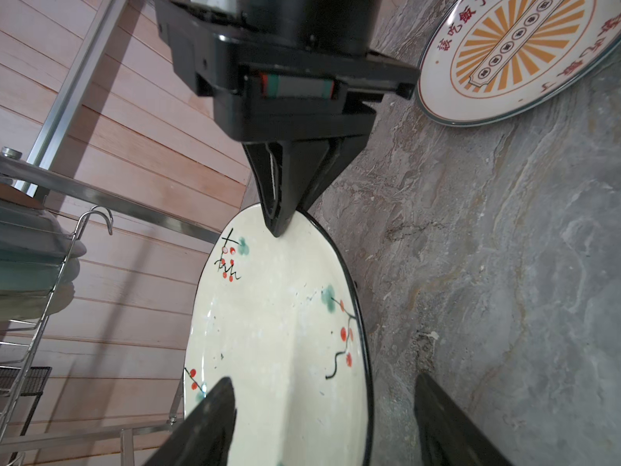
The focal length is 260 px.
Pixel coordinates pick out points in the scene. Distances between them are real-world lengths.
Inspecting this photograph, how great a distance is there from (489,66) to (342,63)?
0.289 meters

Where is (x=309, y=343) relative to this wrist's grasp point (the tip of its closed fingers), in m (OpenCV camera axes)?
(-0.004, 0.003, 0.048)

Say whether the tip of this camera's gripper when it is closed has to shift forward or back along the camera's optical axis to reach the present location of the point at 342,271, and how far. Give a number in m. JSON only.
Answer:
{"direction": "forward", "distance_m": 0.028}

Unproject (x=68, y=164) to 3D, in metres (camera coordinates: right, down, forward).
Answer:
(-0.478, -0.128, 0.546)

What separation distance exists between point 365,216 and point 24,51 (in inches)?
27.00

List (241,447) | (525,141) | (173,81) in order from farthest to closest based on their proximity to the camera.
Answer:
(173,81) → (525,141) → (241,447)

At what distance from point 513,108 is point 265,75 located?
27.1cm

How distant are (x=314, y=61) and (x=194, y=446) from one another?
10.9cm

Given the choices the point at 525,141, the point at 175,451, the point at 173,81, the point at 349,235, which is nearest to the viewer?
the point at 175,451

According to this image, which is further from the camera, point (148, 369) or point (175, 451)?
point (148, 369)

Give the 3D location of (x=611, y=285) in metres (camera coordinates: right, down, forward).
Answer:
(0.205, 0.033, 0.166)

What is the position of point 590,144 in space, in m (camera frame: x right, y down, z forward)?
(0.225, -0.067, 0.199)

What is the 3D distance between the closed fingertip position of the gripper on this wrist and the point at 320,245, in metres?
0.064

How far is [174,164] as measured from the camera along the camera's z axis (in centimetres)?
66.2

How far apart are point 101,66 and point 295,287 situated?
2.296 feet

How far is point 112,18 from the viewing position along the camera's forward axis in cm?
57.7

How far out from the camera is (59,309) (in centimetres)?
24.5

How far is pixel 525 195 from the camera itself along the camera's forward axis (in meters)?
0.222

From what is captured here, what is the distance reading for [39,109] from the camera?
526 millimetres

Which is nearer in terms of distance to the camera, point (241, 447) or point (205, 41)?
point (205, 41)

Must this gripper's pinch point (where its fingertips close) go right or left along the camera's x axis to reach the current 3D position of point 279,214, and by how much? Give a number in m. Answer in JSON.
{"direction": "left", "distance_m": 0.022}

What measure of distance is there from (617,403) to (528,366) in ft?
0.148

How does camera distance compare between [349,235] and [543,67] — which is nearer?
[543,67]

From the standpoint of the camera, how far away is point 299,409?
13.3cm

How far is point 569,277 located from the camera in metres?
0.183

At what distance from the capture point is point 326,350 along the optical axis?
12.7cm

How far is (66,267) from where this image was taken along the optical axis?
0.766 feet
